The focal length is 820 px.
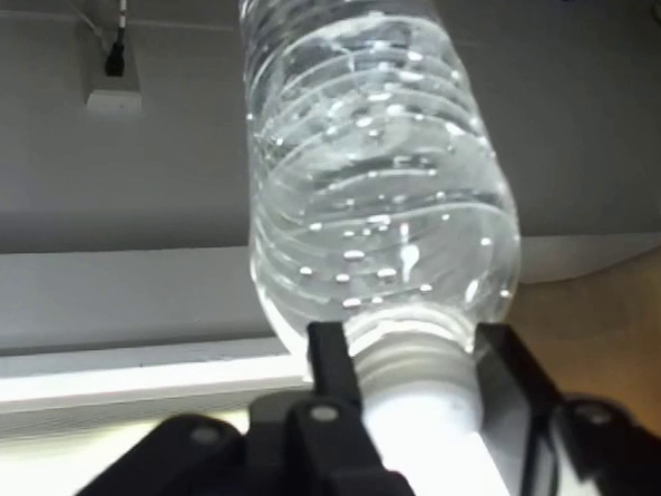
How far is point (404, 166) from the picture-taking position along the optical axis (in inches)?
7.51

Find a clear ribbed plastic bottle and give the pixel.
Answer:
(372,130)

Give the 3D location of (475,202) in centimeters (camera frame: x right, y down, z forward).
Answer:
(3.2, -1.0, 18.7)

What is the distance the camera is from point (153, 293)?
2.784ft

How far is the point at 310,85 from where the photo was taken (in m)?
0.21

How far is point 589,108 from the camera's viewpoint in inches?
61.71

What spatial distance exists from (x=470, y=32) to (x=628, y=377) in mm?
747

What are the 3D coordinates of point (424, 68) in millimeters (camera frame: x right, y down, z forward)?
(23, -46, 214)

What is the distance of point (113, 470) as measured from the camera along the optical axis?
0.348ft

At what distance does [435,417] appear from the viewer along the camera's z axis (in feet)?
0.50

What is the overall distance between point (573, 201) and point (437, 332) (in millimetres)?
1325

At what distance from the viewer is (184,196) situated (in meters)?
0.95

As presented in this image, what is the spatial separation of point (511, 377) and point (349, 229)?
58mm

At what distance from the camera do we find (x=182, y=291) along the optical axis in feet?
2.82

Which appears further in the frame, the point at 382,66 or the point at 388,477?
the point at 382,66

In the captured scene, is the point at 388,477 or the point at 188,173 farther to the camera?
the point at 188,173

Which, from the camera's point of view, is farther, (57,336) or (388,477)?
(57,336)

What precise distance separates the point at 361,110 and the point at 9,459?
66.3 centimetres
